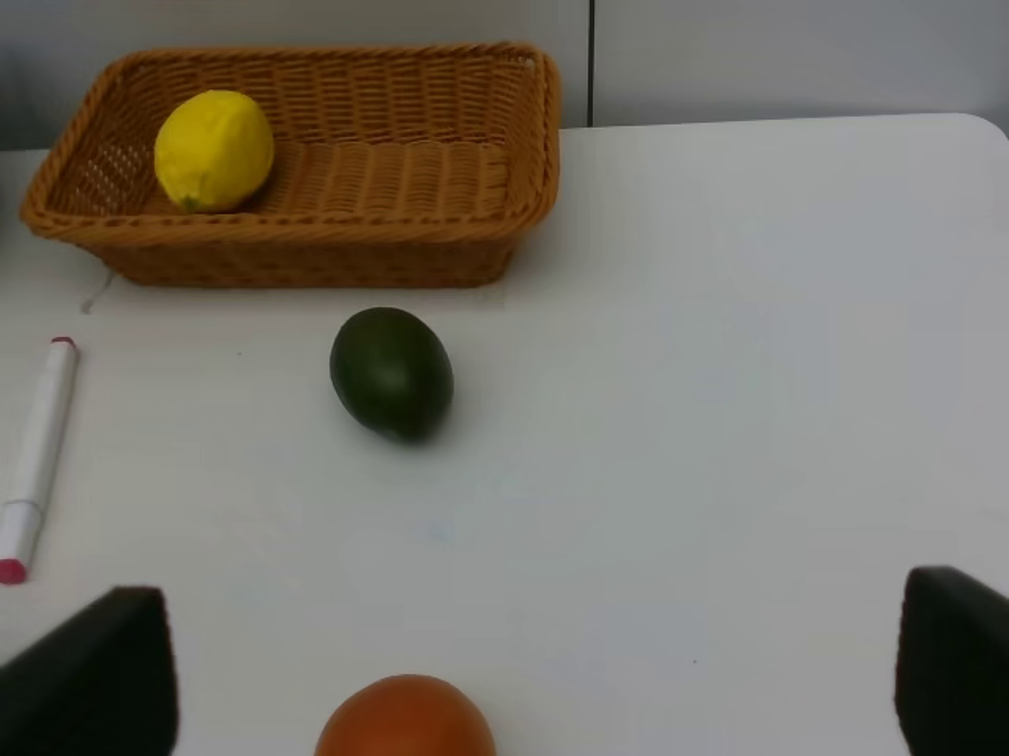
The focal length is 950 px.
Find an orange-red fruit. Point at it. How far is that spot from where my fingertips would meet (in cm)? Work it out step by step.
Where the fingertips would meet: at (537, 627), depth ≈ 12.0 cm
Orange-red fruit: at (407, 722), depth ≈ 33.5 cm
Ahead = object depth − fingertip depth = 33.5 − 12.0 = 21.5 cm
Right of the fingertips ≈ -3.7 cm
Down from the fingertips ≈ 8.8 cm
Straight-line distance = √(ahead² + right² + down²) = √(21.5² + (-3.7)² + 8.8²) = 23.5 cm
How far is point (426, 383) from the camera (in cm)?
46.5
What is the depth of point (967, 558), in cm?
43.4
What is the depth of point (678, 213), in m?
0.627
